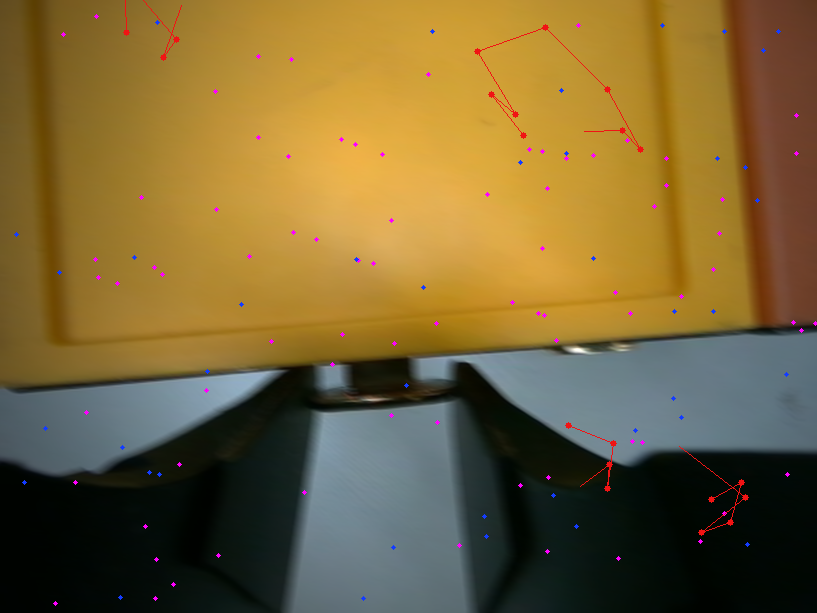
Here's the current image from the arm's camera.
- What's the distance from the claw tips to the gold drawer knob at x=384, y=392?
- roughly 0.021 meters
